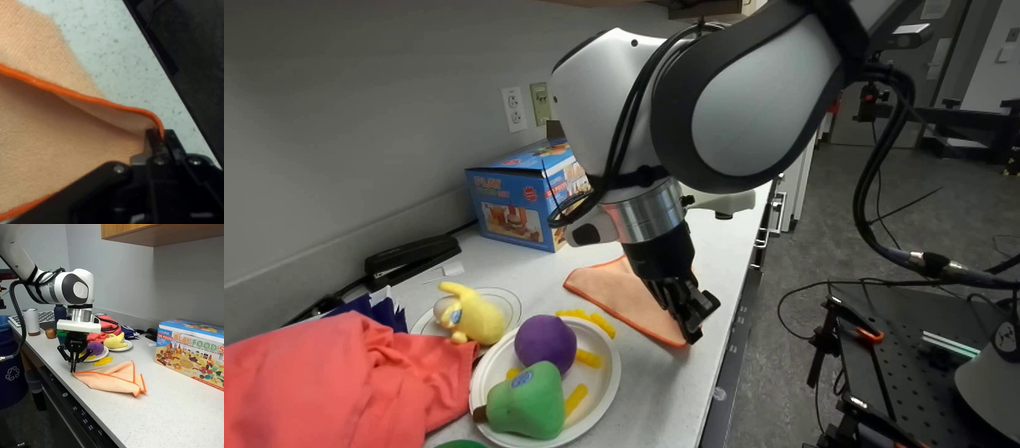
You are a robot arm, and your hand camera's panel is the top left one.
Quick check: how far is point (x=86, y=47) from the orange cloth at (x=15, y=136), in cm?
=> That's roughly 7.0 cm.
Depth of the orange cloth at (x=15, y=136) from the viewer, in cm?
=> It's 17.0 cm away.
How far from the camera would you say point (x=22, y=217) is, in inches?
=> That's 3.6 in.
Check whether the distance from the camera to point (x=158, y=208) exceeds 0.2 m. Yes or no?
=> no
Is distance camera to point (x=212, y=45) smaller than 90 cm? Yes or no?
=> no
